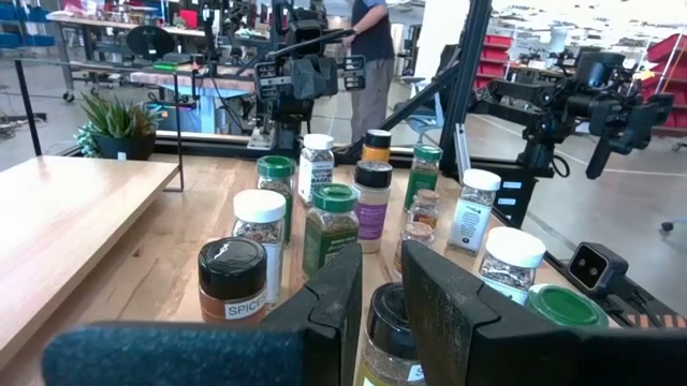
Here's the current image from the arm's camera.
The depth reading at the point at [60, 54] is 368.1 cm.
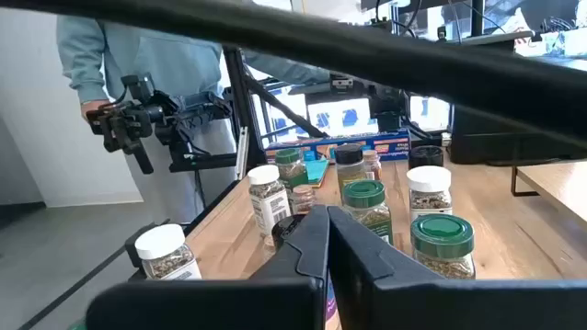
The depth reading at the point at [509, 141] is 54.1 cm.
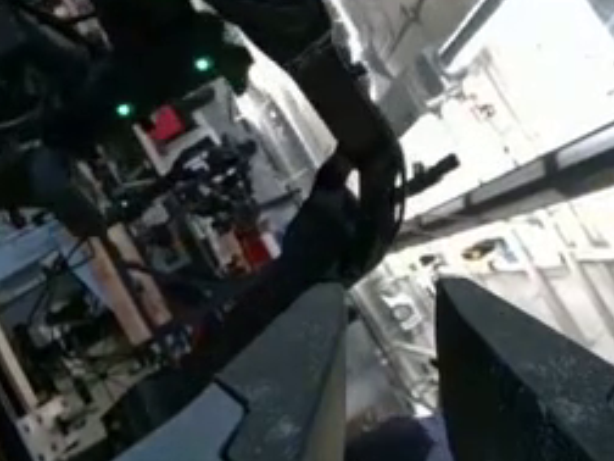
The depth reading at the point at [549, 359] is 7.8 cm.
